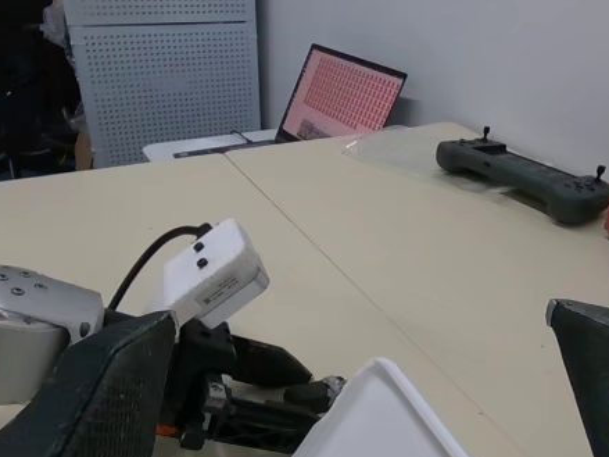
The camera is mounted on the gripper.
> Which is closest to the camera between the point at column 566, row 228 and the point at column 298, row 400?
The point at column 298, row 400.
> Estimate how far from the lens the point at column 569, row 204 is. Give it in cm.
65.6 centimeters.
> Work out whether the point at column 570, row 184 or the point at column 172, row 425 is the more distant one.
The point at column 570, row 184.
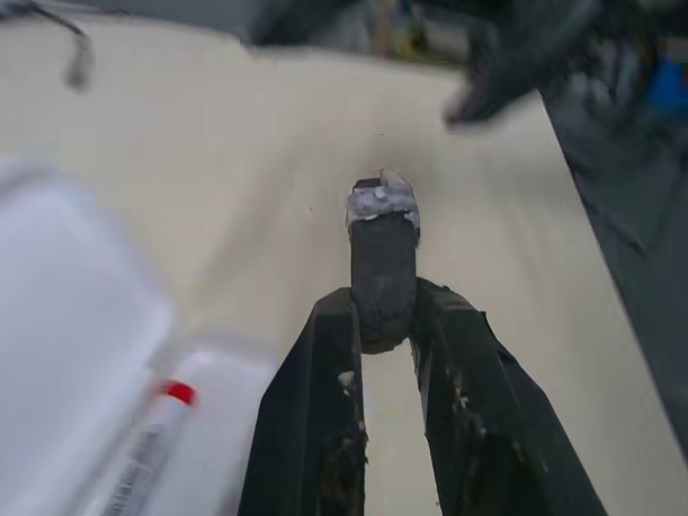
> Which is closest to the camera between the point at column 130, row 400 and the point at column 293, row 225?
The point at column 130, row 400.
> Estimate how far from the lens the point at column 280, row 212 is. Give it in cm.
26.4 centimeters.
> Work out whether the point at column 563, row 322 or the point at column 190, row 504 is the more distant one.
The point at column 563, row 322.
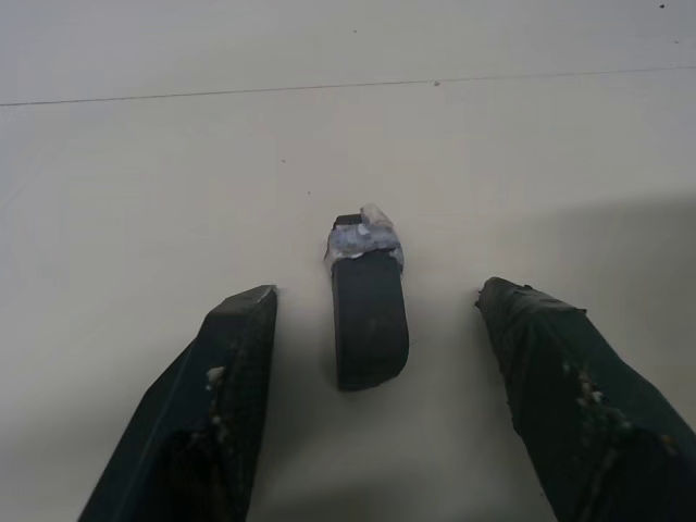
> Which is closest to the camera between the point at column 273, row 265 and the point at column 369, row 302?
The point at column 369, row 302.
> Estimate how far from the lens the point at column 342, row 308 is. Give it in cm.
8.6 centimeters.
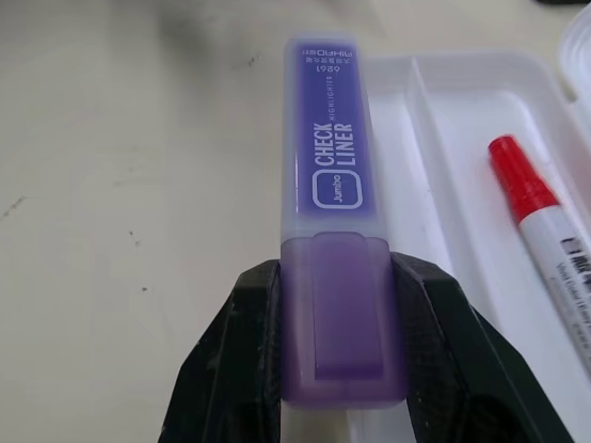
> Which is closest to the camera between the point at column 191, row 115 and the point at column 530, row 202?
The point at column 530, row 202.
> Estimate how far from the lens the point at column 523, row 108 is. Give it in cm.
16.4 centimeters.
